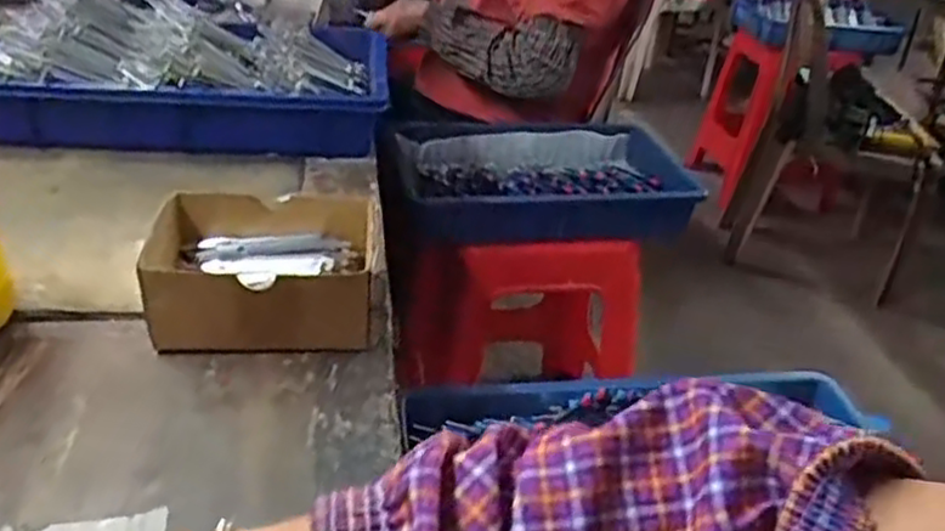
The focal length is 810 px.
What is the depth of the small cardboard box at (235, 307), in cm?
63.8
